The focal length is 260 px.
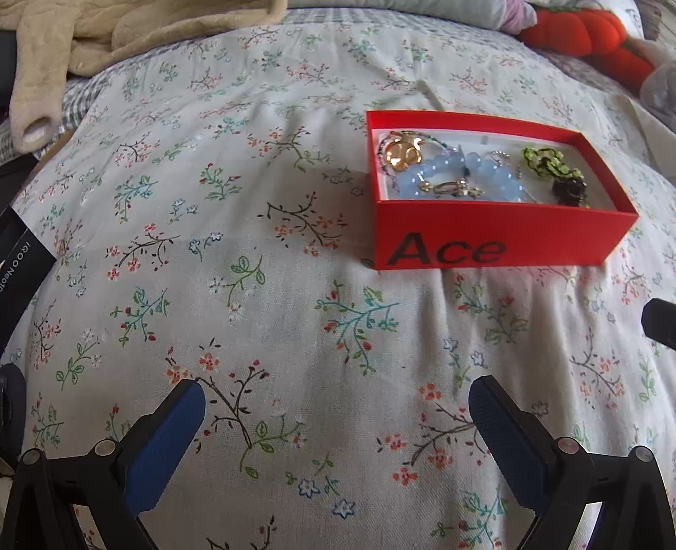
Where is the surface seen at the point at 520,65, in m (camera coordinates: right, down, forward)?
(0.286, -0.347, 0.336)

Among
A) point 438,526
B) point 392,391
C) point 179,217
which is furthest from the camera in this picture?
point 179,217

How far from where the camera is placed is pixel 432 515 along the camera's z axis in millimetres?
108

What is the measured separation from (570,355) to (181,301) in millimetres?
235

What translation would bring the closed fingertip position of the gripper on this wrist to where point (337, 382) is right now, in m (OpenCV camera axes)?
(-0.001, 0.013, 0.019)

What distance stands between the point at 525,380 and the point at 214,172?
26.2 centimetres

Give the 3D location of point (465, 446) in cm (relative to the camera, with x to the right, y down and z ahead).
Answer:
(6.1, 7.8, 12.8)

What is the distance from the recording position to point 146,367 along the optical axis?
14.6cm

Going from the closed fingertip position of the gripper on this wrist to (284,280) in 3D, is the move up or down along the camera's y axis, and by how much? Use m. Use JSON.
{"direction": "up", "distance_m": 0.038}

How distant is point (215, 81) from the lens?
1.207ft

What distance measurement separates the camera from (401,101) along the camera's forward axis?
28.6cm

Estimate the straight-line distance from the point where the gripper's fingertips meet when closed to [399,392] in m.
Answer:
0.039

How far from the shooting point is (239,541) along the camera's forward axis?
10.1cm

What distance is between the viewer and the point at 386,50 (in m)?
0.345

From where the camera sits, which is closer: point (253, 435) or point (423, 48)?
point (253, 435)

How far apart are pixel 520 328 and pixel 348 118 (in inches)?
8.95

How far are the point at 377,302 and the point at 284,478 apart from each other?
10.5 centimetres

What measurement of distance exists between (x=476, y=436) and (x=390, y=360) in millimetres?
60

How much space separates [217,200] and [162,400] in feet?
0.464

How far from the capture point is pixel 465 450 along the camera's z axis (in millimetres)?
127

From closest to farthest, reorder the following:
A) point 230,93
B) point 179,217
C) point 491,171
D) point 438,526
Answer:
point 438,526
point 491,171
point 179,217
point 230,93

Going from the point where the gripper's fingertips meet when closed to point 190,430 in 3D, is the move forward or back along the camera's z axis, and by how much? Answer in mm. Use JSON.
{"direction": "back", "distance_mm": 39}

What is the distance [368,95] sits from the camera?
316 millimetres

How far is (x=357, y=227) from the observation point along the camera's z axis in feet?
0.664

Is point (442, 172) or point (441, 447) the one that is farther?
point (442, 172)

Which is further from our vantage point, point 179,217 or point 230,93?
point 230,93

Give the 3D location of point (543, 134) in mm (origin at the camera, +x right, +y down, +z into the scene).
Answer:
(153, -113, 176)
